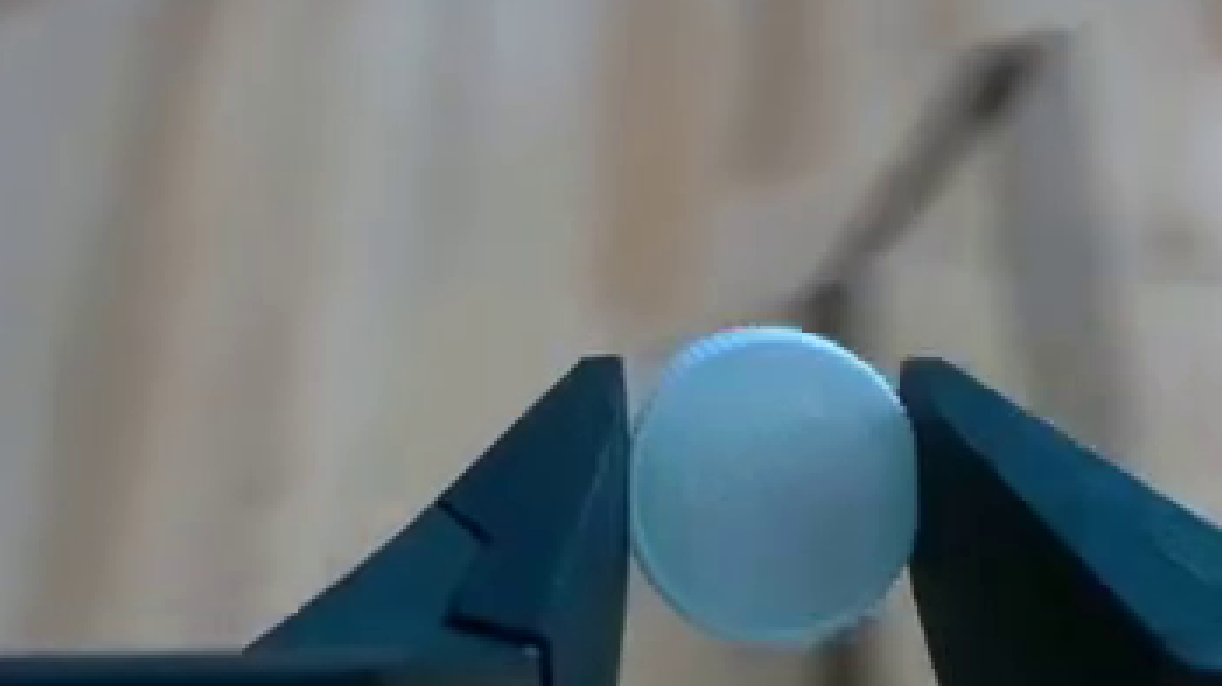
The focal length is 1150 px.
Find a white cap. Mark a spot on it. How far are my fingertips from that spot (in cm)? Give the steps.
Where the fingertips would meet: pixel (795, 433), depth ≈ 10.9 cm
White cap: pixel (772, 463), depth ≈ 9.8 cm
Forward = object depth - fingertip depth = 9.8 - 10.9 = -1.1 cm
Right of the fingertips ≈ -0.3 cm
Down from the fingertips ≈ 0.1 cm
Straight-line distance = sqrt(forward^2 + right^2 + down^2) = sqrt((-1.1)^2 + (-0.3)^2 + 0.1^2) = 1.1 cm
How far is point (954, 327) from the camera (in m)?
0.368
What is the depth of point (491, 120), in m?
0.417
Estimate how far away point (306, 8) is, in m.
0.421
